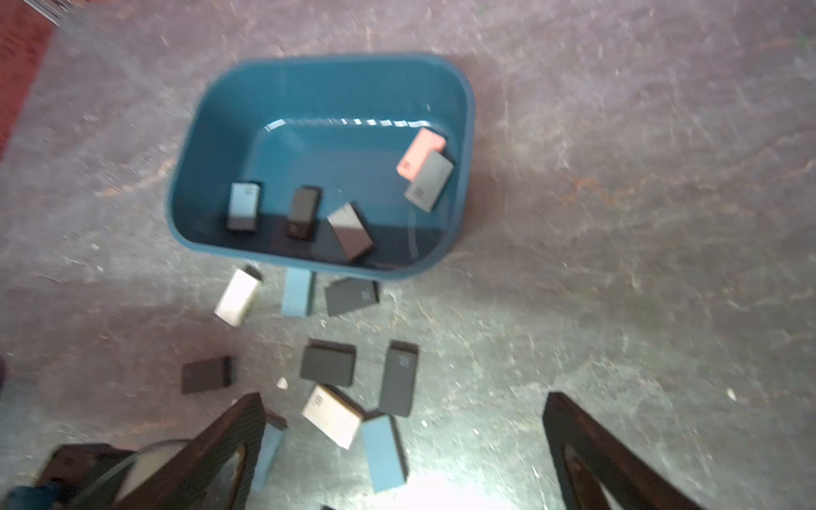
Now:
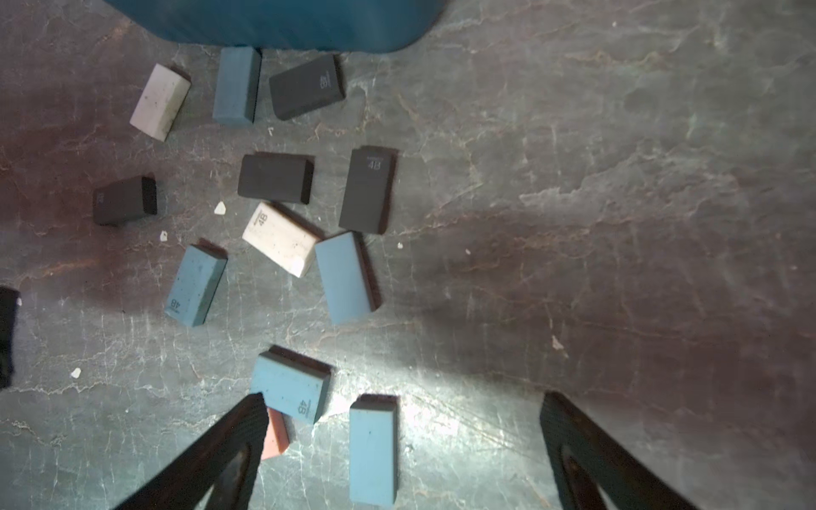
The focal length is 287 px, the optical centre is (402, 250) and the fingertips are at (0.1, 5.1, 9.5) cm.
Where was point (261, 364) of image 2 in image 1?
out of view
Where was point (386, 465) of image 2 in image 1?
out of view
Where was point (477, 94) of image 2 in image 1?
[475, 307]
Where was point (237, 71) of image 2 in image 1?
[300, 283]
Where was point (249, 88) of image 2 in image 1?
[308, 294]
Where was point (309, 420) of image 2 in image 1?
out of view
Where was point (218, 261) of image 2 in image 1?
[282, 433]
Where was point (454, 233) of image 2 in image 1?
[465, 415]
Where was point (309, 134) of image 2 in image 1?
[352, 327]
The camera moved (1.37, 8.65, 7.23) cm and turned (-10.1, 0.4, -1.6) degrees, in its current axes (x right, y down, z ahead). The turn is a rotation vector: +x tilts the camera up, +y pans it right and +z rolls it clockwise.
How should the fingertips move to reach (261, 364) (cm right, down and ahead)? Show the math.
Same point in image 1: out of view, so can't triangulate
Depth ~ 16.8 cm
Right of the camera ~ -8.3 cm
Down from the camera ~ 6.3 cm
From the fingertips = (right, down, depth) - fingertips = (-8.3, 6.3, 16.8) - (0.1, 5.1, 9.5) = (-8.4, 1.2, 7.3) cm
Between the fingers? no
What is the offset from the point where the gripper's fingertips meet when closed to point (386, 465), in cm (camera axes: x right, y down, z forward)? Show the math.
Same point in image 1: out of view, so can't triangulate
Depth ~ 15.0 cm
Right of the camera ~ -0.8 cm
Down from the camera ~ 10.5 cm
From the fingertips = (right, down, depth) - fingertips = (-0.8, 10.5, 15.0) - (0.1, 5.1, 9.5) = (-0.9, 5.4, 5.5) cm
Between the fingers? no
